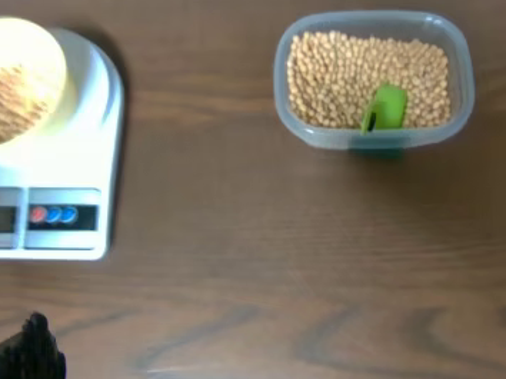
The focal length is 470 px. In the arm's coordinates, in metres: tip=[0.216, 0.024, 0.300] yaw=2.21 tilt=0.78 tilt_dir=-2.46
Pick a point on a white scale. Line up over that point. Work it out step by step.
White scale: at (25, 203)
Spot straight below the gripper: (298, 356)
Error right in the picture ≈ -0.244 m
Error up in the picture ≈ 0.126 m
Picture right, in the arm's axes = (cos(yaw), sin(yaw)) = (cos(2.21), sin(2.21)) = (-0.597, 0.803)
Picture up, in the arm's axes = (-sin(yaw), cos(yaw)) = (-0.803, -0.597)
Move = error right × picture right + error up × picture up = -0.244 × (-0.597, 0.803) + 0.126 × (-0.803, -0.597) = (0.044, -0.271) m
Target = tip + move = (0.216, 0.024) + (0.044, -0.271) = (0.260, -0.247) m
Distance to move = √(0.044² + (-0.271)²) = 0.275 m
Lined up before the move (within 0.02 m)? 0.275 ≥ 0.02, so no
